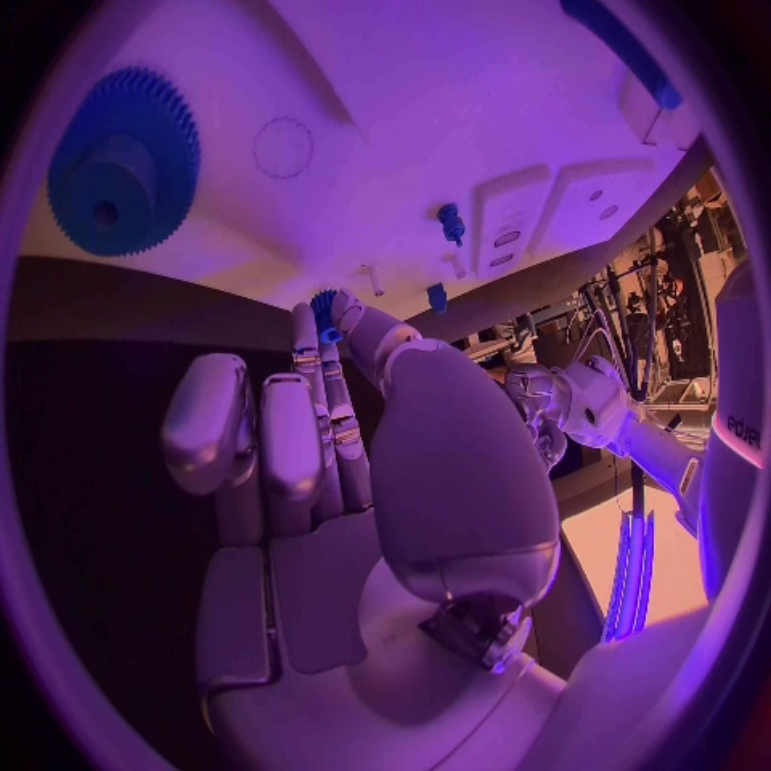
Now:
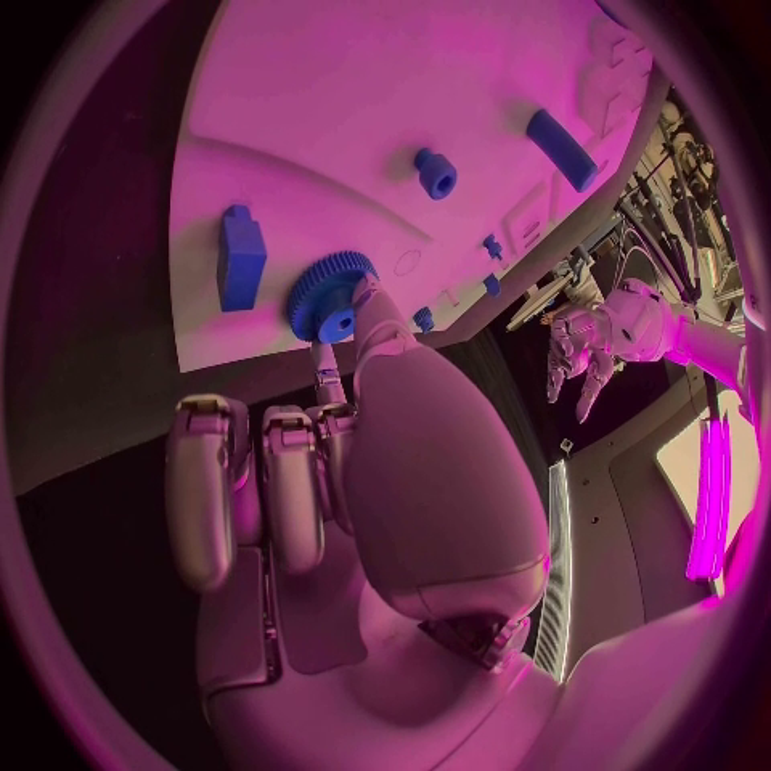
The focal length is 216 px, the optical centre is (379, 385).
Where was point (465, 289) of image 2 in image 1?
[397, 287]
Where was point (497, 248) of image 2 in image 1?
[458, 227]
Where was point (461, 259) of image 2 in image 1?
[400, 220]
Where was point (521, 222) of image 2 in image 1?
[500, 210]
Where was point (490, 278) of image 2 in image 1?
[437, 288]
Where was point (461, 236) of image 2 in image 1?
[405, 166]
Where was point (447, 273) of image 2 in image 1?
[372, 234]
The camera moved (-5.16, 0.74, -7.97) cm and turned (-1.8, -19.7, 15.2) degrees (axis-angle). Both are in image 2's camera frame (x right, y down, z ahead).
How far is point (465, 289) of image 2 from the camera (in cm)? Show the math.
Match in image 1: (397, 287)
Lens distortion: too large to triangulate
Depth by eye ≈ 26.4 cm
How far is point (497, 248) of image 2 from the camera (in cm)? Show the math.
Match in image 1: (458, 227)
Lens distortion: too large to triangulate
Depth by eye ≈ 17.2 cm
